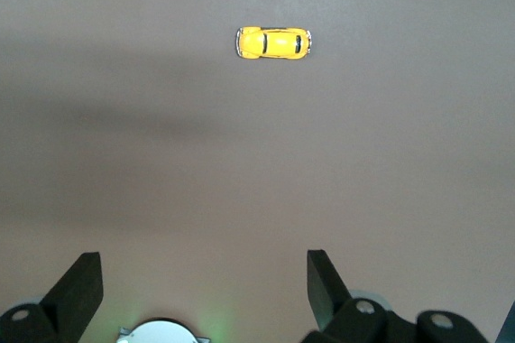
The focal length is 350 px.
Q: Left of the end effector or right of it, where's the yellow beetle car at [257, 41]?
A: right
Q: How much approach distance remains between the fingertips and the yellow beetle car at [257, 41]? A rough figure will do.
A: 36 centimetres
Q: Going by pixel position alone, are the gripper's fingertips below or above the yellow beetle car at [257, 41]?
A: below
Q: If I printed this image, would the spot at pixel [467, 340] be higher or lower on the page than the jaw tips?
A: lower
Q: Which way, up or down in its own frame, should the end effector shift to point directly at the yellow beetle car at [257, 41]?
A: up
